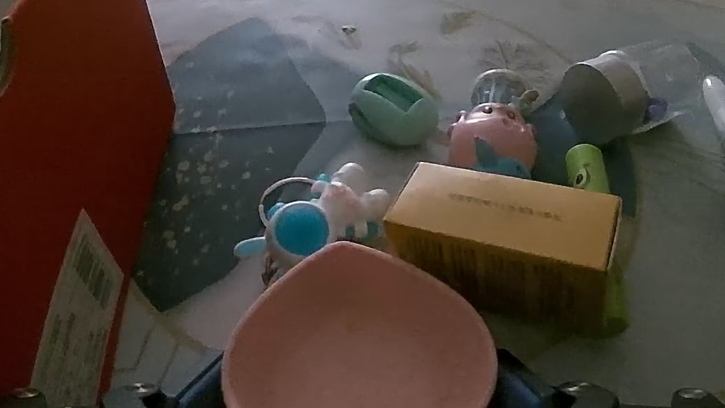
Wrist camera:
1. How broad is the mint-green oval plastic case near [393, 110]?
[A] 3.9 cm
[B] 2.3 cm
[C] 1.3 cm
A
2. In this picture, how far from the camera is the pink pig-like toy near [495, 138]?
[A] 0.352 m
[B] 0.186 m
B
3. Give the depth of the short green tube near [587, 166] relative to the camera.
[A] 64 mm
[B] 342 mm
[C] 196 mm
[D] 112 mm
C
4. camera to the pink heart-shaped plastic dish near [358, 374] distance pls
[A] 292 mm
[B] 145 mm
B
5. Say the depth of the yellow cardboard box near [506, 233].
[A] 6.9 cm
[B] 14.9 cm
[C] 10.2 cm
B
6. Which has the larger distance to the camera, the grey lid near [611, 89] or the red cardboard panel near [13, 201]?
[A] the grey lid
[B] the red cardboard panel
A
